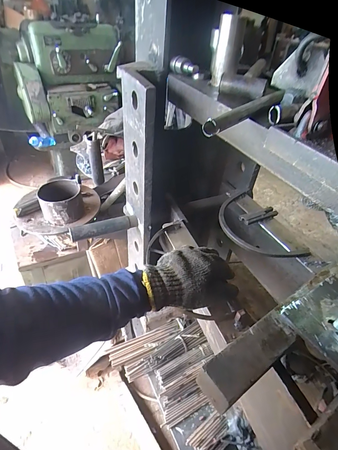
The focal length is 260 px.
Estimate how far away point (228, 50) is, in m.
0.41
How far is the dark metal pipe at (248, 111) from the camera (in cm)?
33.4
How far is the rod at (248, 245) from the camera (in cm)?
60.6
